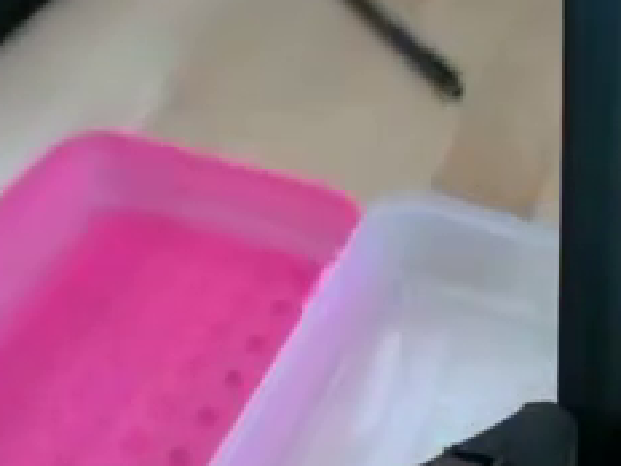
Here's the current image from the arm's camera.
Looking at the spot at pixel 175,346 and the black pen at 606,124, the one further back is the spot at pixel 175,346.
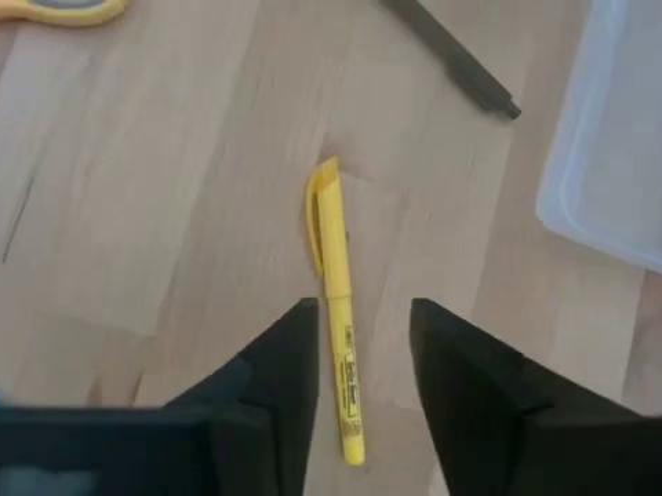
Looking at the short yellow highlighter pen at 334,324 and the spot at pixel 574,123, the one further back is the spot at pixel 574,123.
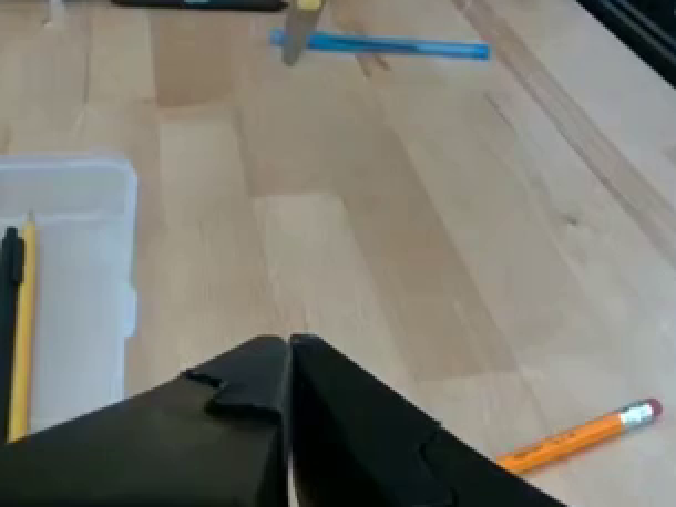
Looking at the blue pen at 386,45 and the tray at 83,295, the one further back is the blue pen.
